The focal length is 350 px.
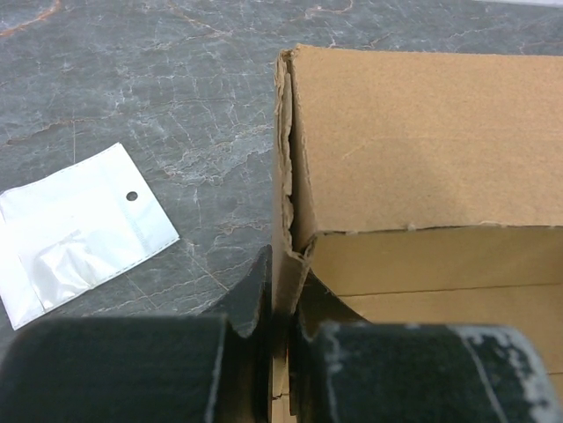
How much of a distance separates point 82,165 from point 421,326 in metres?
0.28

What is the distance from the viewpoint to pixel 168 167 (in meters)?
0.27

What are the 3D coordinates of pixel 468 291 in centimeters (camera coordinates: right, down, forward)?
(12.6, 5.5, 23.7)

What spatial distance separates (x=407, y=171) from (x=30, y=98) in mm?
318

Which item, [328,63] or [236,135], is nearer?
[328,63]

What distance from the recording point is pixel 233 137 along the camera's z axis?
296 mm

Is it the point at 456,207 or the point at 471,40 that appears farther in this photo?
the point at 471,40

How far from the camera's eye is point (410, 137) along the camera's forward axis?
3.08 inches

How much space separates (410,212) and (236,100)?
278 mm

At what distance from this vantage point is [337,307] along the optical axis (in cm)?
8.5

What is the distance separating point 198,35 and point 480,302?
0.35 m

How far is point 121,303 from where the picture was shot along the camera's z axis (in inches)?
8.55

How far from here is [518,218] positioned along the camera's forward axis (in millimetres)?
69

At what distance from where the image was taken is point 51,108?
0.897ft

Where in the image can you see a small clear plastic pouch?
(80, 233)

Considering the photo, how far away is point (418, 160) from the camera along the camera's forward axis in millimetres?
75

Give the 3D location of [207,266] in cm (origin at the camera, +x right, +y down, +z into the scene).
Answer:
(-5.5, 3.7, 23.9)
